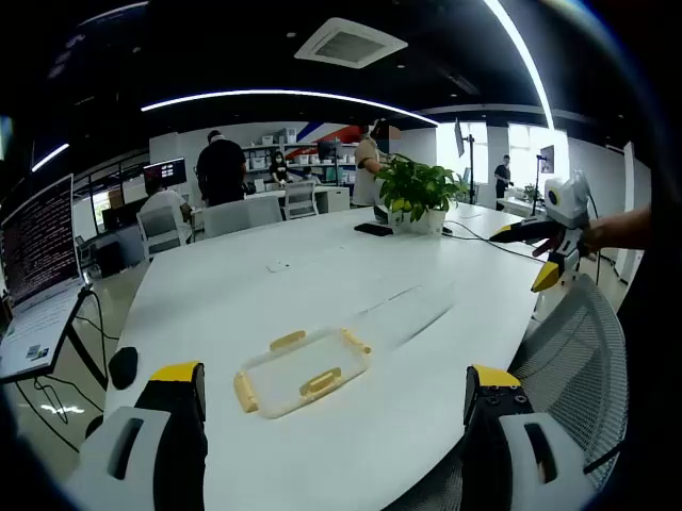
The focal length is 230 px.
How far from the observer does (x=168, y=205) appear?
1.619m

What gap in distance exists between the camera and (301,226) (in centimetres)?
109.8

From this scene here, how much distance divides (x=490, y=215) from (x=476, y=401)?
168.4cm

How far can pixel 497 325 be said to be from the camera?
13.66 inches

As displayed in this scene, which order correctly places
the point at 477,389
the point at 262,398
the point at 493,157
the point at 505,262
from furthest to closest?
the point at 493,157 → the point at 505,262 → the point at 262,398 → the point at 477,389

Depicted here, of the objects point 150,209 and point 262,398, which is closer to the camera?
point 262,398

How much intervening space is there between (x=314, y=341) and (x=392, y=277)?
11.16 inches

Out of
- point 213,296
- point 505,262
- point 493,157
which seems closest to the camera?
point 213,296

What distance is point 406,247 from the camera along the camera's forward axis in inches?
29.82

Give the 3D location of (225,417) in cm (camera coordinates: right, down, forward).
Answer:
(-14.4, 19.8, 21.2)

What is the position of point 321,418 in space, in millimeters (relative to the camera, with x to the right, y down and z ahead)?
(-20, 187, 224)

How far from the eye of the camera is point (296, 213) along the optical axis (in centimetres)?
342.6

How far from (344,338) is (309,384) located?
130 mm

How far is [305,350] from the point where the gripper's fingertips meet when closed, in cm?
23.5

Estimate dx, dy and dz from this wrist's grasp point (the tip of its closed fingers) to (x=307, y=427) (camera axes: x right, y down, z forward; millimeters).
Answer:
(-33, 143, 88)

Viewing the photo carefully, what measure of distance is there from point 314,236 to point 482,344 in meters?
0.730

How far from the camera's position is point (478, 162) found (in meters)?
4.605

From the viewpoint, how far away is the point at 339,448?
7.31 inches

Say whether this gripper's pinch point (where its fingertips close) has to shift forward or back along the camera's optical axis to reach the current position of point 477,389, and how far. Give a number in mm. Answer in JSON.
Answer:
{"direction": "back", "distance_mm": 49}

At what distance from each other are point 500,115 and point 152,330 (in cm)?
683.5

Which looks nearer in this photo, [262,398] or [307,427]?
[307,427]

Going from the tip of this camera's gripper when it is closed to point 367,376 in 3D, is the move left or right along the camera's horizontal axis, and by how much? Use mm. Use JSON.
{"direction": "right", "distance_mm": 43}

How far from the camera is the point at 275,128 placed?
211.29 inches

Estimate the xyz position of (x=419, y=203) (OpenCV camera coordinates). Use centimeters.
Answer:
(31.7, -23.2, 81.9)

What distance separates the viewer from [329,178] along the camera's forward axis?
4.911m

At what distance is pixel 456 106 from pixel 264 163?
5479 mm

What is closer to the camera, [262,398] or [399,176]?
[262,398]
